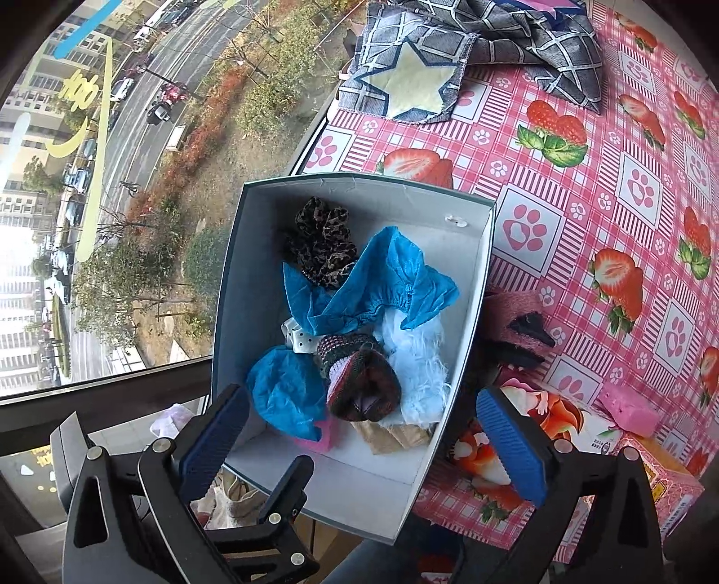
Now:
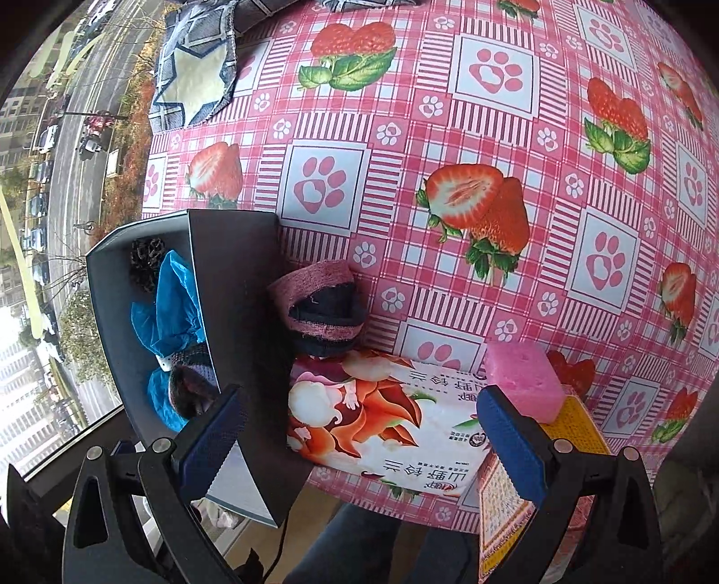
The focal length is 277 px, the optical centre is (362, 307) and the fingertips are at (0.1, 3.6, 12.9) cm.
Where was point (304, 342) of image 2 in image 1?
[513, 353]
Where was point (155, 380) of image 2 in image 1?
[276, 359]
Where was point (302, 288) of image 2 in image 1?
[522, 307]
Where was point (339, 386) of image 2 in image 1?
[537, 394]
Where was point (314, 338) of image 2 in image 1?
[525, 350]
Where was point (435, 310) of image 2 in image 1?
[581, 351]
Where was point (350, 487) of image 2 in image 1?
[444, 510]
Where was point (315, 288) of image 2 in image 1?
[531, 310]
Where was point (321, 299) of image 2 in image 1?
[532, 320]
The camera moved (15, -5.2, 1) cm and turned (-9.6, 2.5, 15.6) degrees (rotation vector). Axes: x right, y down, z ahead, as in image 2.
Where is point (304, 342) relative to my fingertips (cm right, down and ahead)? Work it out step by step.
Same point in image 1: (513, 353)
Lens distortion: too large to triangulate
Depth ≈ 18.6 cm
Right of the camera = (x - centre x) × depth / focal length = (304 - 362) × 18.6 / 277 = -3.9 cm
Down from the camera = (y - centre y) × depth / focal length = (342 - 307) × 18.6 / 277 = 2.4 cm
From the fingertips = (right, down, depth) - fingertips = (-3.9, 2.4, 18.6) - (0.1, 3.6, 12.9) = (-4.0, -1.2, 5.7) cm
Between the fingers? no
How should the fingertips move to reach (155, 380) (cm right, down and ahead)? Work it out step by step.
Same point in image 1: (276, 359)
Lens distortion: too large to triangulate
Depth ≈ 23.7 cm
Right of the camera ≈ -23.0 cm
Down from the camera ≈ 8.1 cm
From the fingertips = (right, down, depth) - fingertips = (-23.0, 8.1, 23.7) - (0.1, 3.6, 12.9) = (-23.1, 4.5, 10.8) cm
Between the fingers? no
